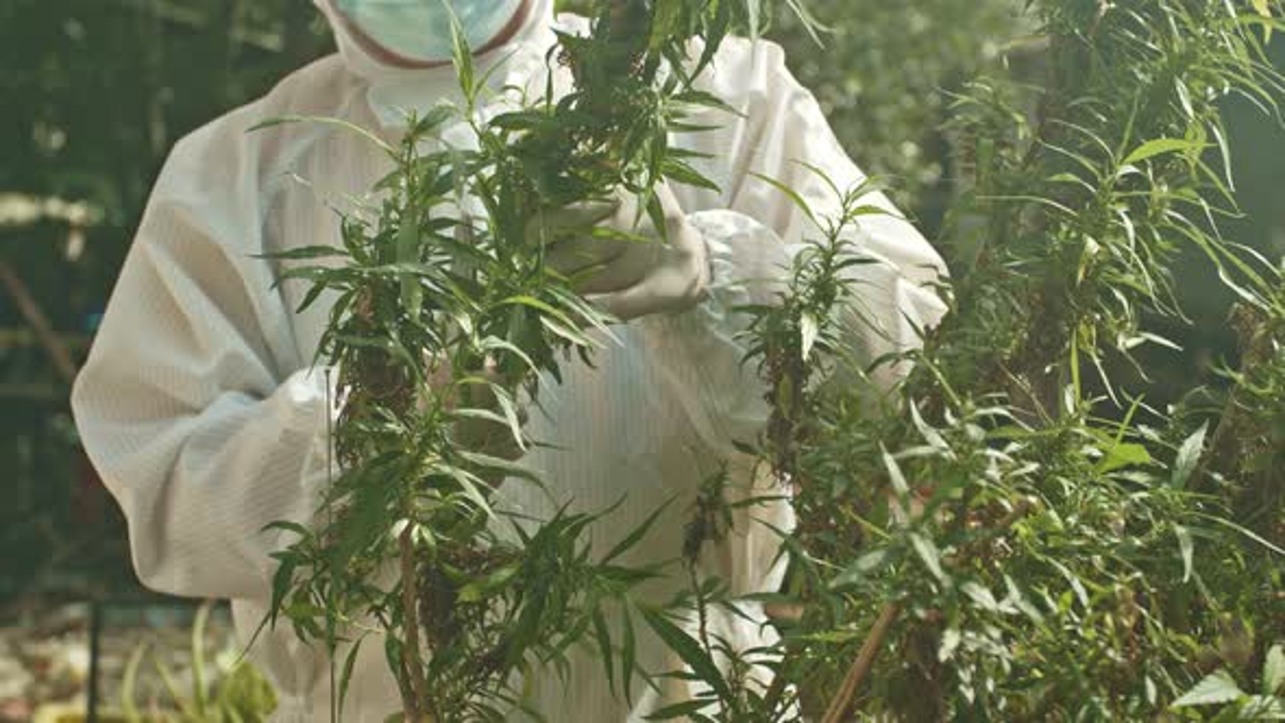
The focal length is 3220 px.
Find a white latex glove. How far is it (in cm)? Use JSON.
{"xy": [632, 258], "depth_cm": 228.8}
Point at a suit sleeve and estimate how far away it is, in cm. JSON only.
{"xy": [203, 386], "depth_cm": 273.0}
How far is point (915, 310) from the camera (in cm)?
244.7
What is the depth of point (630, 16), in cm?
204.9
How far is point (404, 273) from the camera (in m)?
1.94
